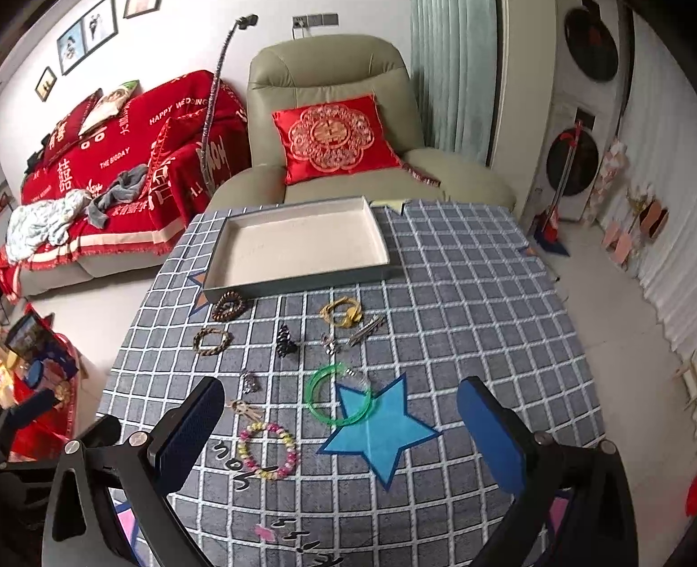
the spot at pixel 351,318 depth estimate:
36.9 cm
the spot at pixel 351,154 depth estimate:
90.2 cm
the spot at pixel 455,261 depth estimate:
45.0 cm
